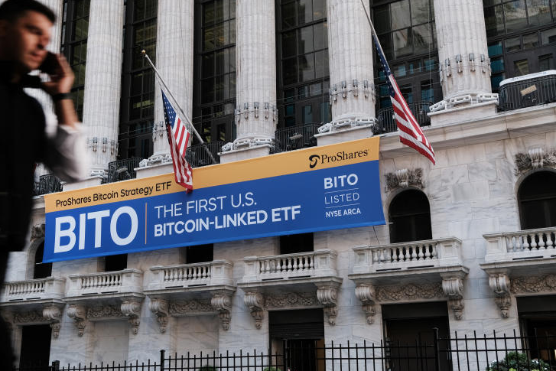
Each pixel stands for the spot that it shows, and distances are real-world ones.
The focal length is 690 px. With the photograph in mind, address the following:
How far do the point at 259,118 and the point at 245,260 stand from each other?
617cm

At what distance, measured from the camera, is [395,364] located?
24027 mm

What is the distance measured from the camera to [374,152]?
24000mm

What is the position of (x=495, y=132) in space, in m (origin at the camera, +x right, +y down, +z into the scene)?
(7.25, -1.76, 23.06)

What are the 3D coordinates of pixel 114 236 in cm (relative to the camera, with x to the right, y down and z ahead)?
(-678, 212, 2842)

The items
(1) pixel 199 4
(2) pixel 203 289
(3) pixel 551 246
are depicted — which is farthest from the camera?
(1) pixel 199 4

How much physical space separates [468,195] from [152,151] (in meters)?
15.2

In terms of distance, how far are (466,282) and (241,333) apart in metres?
8.40

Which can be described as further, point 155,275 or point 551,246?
point 155,275

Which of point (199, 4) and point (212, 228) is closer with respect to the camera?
point (212, 228)

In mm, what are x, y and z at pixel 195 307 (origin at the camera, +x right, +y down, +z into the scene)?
(-3216, 4757, 26846)

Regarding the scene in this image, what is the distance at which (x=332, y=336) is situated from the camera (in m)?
24.1

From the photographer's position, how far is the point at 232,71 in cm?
3146

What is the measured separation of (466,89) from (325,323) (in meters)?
9.61

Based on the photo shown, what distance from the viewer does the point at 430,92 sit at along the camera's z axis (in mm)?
26488

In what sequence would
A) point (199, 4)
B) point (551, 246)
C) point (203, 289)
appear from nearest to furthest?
1. point (551, 246)
2. point (203, 289)
3. point (199, 4)

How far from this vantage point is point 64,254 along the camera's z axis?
29.5 m

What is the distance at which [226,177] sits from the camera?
2656cm

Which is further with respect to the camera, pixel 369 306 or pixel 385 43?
pixel 385 43

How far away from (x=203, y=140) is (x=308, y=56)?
19.5 ft

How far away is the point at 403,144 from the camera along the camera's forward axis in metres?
24.6

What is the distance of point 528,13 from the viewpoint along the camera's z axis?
25627 millimetres

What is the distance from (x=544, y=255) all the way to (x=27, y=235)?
20.1m
